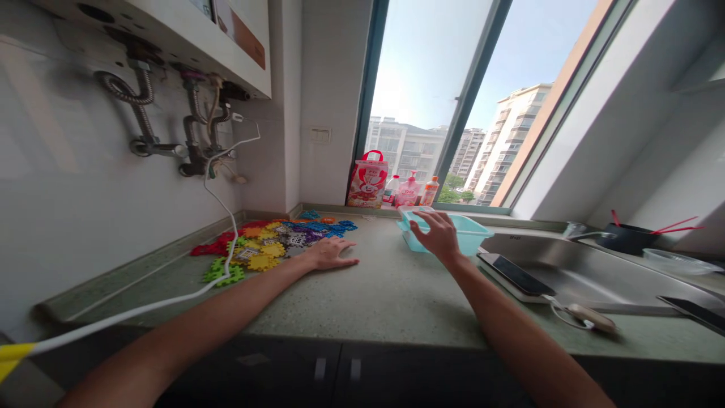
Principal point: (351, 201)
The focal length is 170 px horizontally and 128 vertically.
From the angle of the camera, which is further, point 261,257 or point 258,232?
point 258,232

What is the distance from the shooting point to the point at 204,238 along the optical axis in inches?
20.28

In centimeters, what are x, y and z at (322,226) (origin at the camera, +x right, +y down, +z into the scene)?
(-11.0, 12.5, 66.1)

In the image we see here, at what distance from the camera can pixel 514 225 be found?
0.927 metres

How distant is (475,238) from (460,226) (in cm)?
8.0

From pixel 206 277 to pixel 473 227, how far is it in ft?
2.451

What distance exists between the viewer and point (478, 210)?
3.459 ft

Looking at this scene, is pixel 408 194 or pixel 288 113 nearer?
pixel 288 113

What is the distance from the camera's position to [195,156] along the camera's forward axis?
1.358 feet

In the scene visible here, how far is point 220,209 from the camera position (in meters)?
0.582

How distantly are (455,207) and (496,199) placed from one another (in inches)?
11.19

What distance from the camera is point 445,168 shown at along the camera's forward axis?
869 millimetres

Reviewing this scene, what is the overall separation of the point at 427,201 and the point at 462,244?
351 millimetres

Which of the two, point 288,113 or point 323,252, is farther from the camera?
point 288,113

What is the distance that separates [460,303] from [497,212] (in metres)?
0.934

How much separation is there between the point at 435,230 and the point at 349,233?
0.321 metres

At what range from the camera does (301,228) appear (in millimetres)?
597

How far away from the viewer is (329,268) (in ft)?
1.417

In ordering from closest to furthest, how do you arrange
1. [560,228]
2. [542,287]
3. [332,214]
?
1. [542,287]
2. [332,214]
3. [560,228]

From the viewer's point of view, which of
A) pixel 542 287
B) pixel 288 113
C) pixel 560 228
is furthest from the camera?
pixel 560 228

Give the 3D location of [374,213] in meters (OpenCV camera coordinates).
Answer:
(0.110, 0.072, 0.831)

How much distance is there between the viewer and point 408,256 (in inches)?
20.61

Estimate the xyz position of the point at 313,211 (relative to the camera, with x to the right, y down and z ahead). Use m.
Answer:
(-0.168, 0.057, 0.776)
